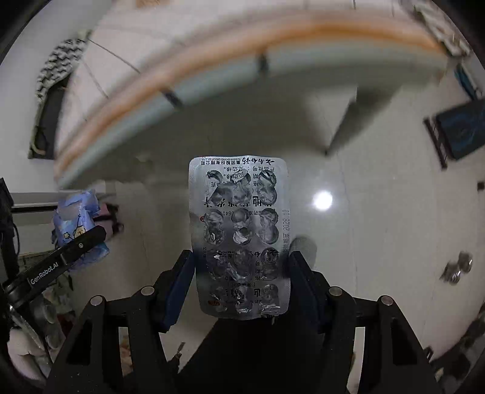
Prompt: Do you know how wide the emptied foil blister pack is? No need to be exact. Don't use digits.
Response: six centimetres

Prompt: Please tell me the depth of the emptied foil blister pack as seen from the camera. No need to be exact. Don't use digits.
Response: twelve centimetres

